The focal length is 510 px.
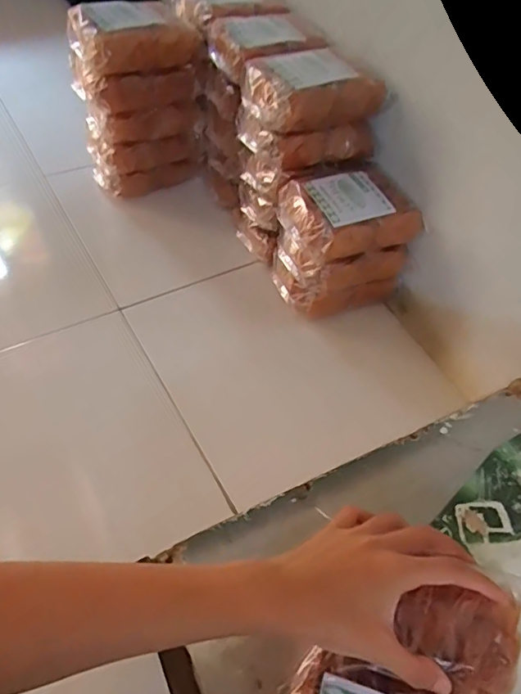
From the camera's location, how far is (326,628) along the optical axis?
30.0 cm

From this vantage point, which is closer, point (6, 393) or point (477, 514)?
point (477, 514)

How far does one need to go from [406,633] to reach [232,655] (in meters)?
0.127

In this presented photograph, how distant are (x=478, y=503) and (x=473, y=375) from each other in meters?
0.313

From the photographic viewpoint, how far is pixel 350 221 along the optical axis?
27.12 inches

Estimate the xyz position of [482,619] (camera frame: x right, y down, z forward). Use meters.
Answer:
(0.145, 0.178, 0.333)

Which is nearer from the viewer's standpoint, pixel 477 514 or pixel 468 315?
pixel 477 514

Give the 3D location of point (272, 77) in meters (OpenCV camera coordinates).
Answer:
(0.016, -0.365, 0.690)

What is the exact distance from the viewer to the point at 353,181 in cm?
73.6

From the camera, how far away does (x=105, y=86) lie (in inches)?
31.39

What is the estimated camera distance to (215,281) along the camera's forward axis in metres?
0.819

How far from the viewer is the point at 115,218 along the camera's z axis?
1.106 meters

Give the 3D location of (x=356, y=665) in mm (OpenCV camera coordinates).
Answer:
(59, 195, 312)

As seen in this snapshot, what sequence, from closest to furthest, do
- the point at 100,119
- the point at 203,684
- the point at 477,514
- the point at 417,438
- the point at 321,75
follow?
the point at 203,684 < the point at 477,514 < the point at 417,438 < the point at 321,75 < the point at 100,119

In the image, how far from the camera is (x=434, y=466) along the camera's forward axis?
45.5 centimetres

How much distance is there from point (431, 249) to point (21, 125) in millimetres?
1235

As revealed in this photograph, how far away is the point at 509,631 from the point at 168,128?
866mm

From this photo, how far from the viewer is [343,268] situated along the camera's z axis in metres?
0.727

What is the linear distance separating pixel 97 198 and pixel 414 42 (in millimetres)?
797

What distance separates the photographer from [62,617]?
23.6 cm

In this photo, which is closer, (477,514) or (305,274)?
(477,514)

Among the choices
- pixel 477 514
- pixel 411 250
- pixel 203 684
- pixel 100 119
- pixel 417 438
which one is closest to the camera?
pixel 203 684

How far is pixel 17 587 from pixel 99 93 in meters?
0.776
